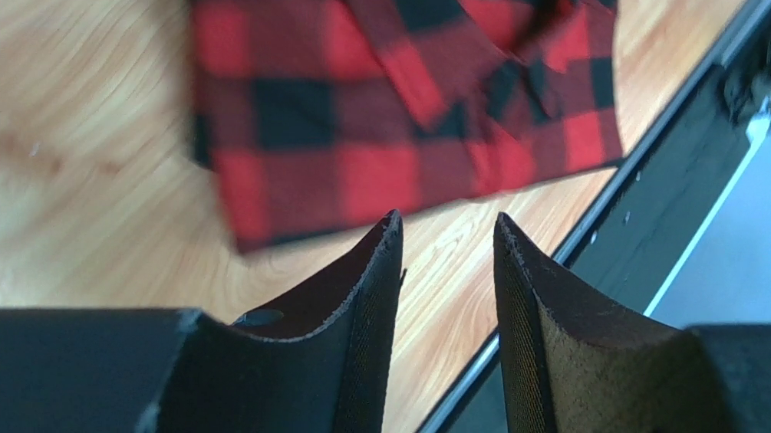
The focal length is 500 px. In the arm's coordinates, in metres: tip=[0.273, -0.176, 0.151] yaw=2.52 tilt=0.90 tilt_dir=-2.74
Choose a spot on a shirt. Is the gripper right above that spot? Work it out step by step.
Shirt: at (390, 53)
Spot straight below the gripper: (305, 164)
Offset right in the picture ~ 0.048 m
Offset up in the picture ~ 0.060 m
Picture right, in the arm's axes = (cos(yaw), sin(yaw)) = (cos(2.52), sin(2.52)) = (-0.813, 0.582)
Picture up, in the arm's axes = (-sin(yaw), cos(yaw)) = (-0.582, -0.813)
Move = offset right * picture right + offset up * picture up = 0.048 * (-0.813, 0.582) + 0.060 * (-0.582, -0.813) = (-0.074, -0.021) m
Goal = tip + move = (0.273, -0.176) + (-0.074, -0.021) = (0.199, -0.197) m
Length of the move = sqrt((-0.074)**2 + (-0.021)**2) = 0.077 m
Lined up (within 0.02 m)? 0.077 >= 0.02, so no
